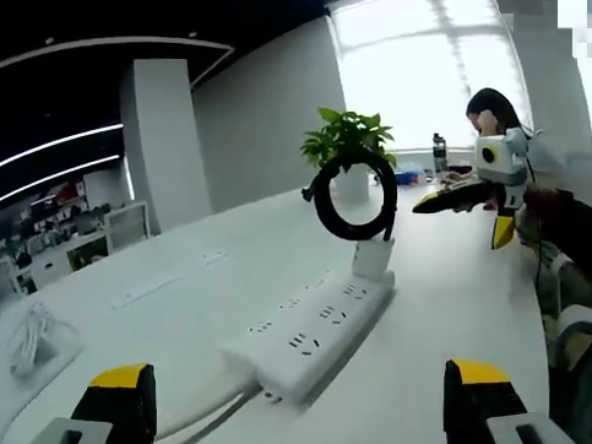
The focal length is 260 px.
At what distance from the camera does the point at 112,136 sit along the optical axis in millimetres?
4588

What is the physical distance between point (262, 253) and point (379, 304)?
30.9 centimetres

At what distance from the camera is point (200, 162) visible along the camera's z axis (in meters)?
3.603

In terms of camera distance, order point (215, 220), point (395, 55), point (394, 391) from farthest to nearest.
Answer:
1. point (395, 55)
2. point (215, 220)
3. point (394, 391)

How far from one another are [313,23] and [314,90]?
0.844 metres

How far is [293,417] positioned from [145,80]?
12.529 ft

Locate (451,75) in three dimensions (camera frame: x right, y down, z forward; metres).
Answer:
(1.323, -1.296, 1.677)

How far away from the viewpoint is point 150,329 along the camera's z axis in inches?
11.95

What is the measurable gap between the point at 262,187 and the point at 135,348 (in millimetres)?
3268

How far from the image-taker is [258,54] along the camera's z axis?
288.8cm

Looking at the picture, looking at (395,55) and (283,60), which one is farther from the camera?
(283,60)

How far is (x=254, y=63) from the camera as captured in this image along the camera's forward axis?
296.6 centimetres

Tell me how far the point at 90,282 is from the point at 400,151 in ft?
7.878

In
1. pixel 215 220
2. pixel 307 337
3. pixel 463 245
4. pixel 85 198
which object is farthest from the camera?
pixel 85 198

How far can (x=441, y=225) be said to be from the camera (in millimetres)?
512

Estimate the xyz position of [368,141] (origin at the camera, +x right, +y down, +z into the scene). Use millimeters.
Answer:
(264, -298, 899)

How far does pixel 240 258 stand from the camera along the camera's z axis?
0.531 metres

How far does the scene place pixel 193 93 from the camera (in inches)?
158.82

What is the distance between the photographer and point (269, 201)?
1250 mm

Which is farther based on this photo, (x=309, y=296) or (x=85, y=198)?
(x=85, y=198)

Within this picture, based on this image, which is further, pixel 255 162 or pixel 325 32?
pixel 255 162

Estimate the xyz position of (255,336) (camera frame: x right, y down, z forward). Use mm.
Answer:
(-37, 104, 218)

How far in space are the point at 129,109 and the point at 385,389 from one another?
156.79 inches
